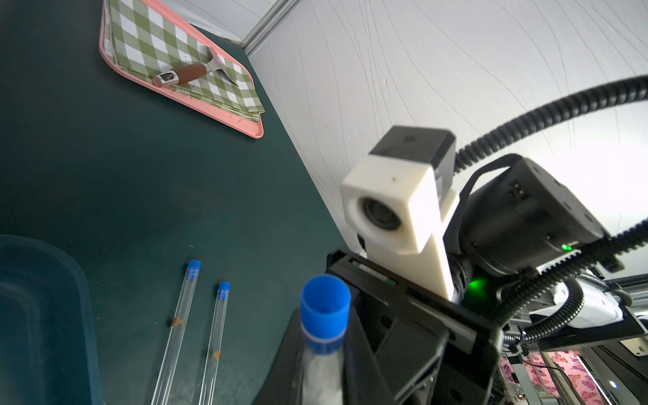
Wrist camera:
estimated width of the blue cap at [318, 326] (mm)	14
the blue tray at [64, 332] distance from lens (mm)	176
